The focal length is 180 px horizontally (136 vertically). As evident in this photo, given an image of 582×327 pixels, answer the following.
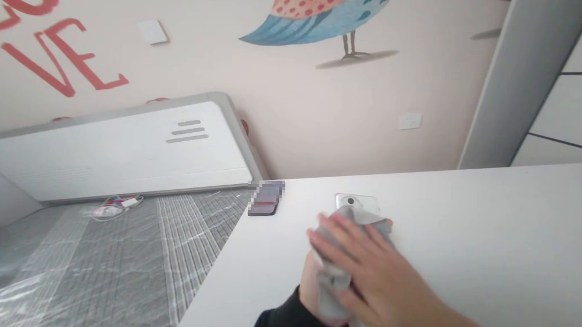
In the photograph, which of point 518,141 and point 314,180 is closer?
point 314,180

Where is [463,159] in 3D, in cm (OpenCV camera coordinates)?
(83.9, -2.9, 86.8)

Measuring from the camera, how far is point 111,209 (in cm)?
97.7

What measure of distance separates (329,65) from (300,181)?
58.8 cm

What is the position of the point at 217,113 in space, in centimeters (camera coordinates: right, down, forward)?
(-29.3, -26.3, 70.4)

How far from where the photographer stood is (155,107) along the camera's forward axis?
0.743 metres

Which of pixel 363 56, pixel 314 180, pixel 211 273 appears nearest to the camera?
pixel 211 273

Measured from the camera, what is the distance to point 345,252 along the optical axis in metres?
0.223

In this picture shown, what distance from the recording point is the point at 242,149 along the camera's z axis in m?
0.784

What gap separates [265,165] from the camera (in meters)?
0.920

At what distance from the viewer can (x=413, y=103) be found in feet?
2.463

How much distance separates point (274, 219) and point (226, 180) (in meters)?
0.488

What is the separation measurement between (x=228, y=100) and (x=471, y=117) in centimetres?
103.4

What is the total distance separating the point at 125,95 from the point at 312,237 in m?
1.064

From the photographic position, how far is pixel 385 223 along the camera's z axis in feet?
0.870

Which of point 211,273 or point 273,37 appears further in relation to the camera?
point 273,37

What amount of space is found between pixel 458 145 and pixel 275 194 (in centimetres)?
92.4

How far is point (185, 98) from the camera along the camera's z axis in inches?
27.88

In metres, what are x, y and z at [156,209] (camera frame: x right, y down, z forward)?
(-0.661, 0.297, 0.930)

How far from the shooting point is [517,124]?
62.2 cm

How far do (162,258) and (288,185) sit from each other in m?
0.534

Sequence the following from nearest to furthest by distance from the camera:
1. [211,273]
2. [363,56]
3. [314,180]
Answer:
[211,273], [314,180], [363,56]

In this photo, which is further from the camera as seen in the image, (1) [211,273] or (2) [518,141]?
(2) [518,141]
